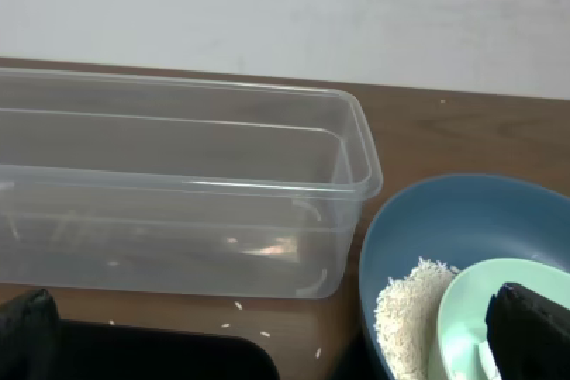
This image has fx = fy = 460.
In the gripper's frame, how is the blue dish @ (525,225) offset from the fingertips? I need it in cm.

17.0 cm right, 10.9 cm down, 18.4 cm forward.

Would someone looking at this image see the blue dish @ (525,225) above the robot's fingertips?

Yes.

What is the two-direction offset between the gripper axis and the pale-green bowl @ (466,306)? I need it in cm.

11.1 cm right, 12.5 cm down.

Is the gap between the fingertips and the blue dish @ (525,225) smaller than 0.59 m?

Yes.

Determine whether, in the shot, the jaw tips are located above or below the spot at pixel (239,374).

Above.

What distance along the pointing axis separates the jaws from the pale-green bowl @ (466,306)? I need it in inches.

Approximately 5.0 in.

